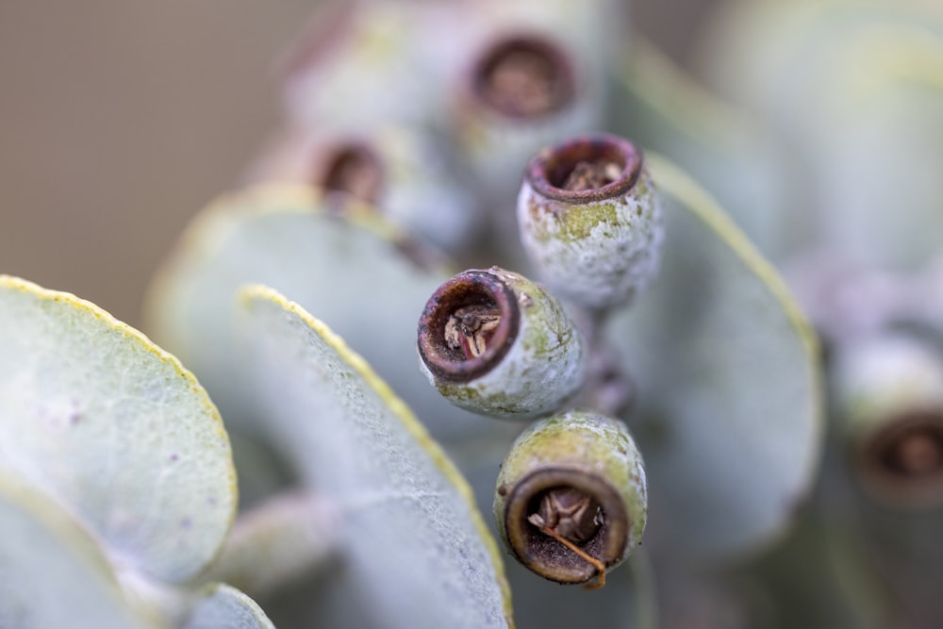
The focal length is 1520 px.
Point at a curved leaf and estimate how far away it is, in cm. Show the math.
Location: (719, 385)
Edges: (696, 184), (736, 552)
Size in pixels = sqrt((736 - 696)^2 + (552 - 184)^2) = 370 px
True size: about 2.4 cm
Depth = focal length * true size / size in pixels = 1520 * 2.4 / 370 = 9.9 cm
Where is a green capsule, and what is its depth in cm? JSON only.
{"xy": [571, 496], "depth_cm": 7.7}
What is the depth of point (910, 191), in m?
0.12
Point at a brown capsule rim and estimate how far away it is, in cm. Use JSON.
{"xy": [549, 547], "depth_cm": 7.8}
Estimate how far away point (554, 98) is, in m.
0.10
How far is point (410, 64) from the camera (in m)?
0.11
